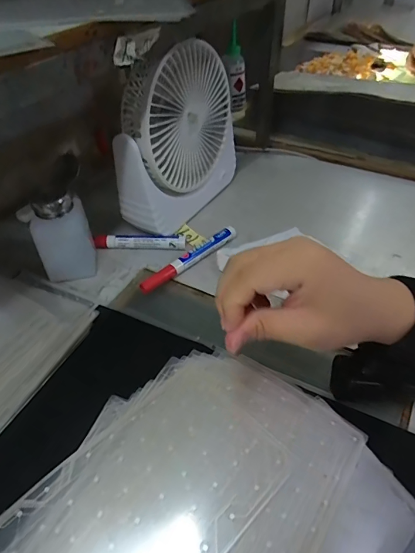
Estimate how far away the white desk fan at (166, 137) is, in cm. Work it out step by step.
Opposite edges: (165, 53), (181, 226)
Actual span across the view: about 21.6 cm
Span in the image = sqrt((181 - 165)^2 + (226 - 53)^2) = 174 px
Focal length: about 390 px
Depth = focal length * actual span / span in the image = 390 * 21.6 / 174 = 48.4 cm
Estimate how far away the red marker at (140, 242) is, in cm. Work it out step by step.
Opposite edges: (94, 241), (185, 242)
Actual span across the view: about 11.2 cm
Span in the image = sqrt((185 - 94)^2 + (242 - 241)^2) = 91 px
Depth = focal length * actual span / span in the image = 390 * 11.2 / 91 = 48.0 cm
